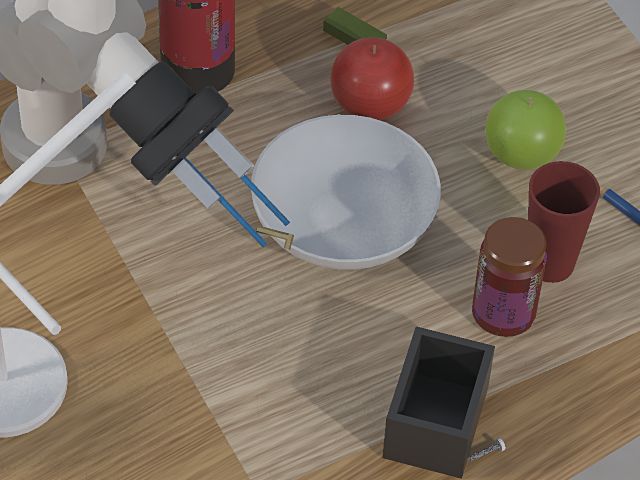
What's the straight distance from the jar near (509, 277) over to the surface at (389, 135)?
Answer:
About 0.24 metres
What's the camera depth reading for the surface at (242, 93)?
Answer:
About 2.21 metres
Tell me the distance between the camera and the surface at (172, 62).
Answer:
About 2.17 metres
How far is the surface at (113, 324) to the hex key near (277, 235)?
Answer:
About 0.18 metres
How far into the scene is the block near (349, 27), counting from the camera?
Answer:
About 2.24 metres
